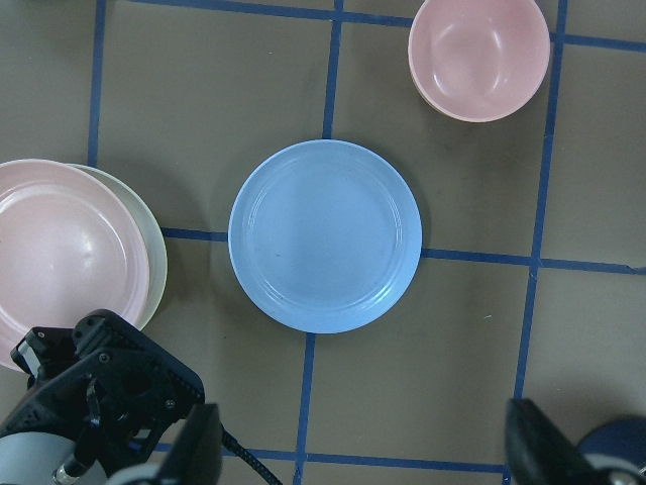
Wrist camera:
At what distance from the camera does the spot at (411, 77) appear? -> 19.7 in
Distance of the spot at (326, 274) relative to the spot at (588, 105)? -> 13.3 in
What is the direct line distance between the spot at (411, 77) and the spot at (10, 214)? -> 17.4 in
What's the length of the vector from the spot at (192, 197) to the spot at (511, 227)? -> 13.7 in
The spot at (192, 197) — depth? -> 19.8 in
Can you tell how far the spot at (326, 274) is from the camera? -> 20.1 in
Work out how far the spot at (10, 214) is from the camera's viewpoint. -> 19.0 in
what is distance of the spot at (511, 227) to the camera -> 20.3 in
